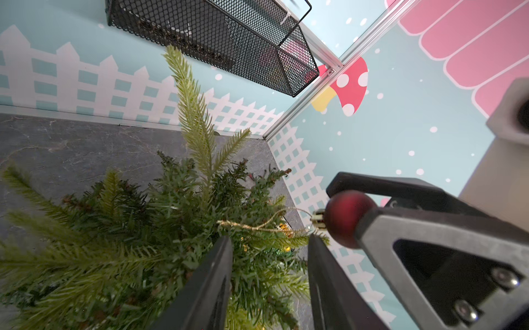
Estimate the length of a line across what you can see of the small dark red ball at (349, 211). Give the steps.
Real size ~ 2.6 cm
Endpoints: (336, 241), (358, 191)
Size in pixels = sqrt((358 - 336)**2 + (241 - 191)**2) = 55 px
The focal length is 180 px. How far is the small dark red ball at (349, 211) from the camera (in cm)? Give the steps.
Depth = focal length * real size / size in pixels = 180 * 2.6 / 55 = 8.5 cm
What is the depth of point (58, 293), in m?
0.12
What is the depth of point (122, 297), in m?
0.13
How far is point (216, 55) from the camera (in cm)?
26.7
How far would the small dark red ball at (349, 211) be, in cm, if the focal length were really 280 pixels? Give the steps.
Depth = focal length * real size / size in pixels = 280 * 2.6 / 55 = 13.2 cm
